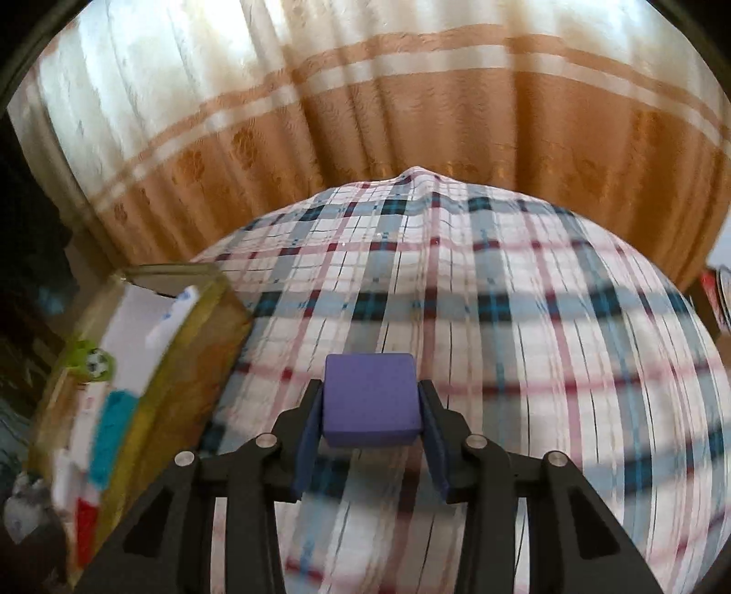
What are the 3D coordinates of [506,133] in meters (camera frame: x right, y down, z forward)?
(0.188, -0.247, 0.291)

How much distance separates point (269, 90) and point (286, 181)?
0.686 ft

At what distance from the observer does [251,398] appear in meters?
0.158

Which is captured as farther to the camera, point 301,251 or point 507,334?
point 301,251

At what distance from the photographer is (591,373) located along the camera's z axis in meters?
0.117

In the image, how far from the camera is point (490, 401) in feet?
0.419

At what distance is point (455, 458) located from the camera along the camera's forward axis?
71 millimetres

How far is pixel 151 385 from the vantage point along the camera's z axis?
11.0cm

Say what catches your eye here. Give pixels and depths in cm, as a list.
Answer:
- plaid cloth (526, 320): 15.0 cm

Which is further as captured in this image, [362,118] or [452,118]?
[362,118]

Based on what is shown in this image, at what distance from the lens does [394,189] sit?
0.262 meters

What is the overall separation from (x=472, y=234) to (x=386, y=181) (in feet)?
0.432

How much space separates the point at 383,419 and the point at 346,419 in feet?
0.046

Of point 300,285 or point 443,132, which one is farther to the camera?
point 443,132

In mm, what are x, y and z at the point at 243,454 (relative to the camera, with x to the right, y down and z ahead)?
(-36, 41, 69)

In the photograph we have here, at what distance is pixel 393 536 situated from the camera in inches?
3.81

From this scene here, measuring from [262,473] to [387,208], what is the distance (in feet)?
0.749

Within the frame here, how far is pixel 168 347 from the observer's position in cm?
12.4
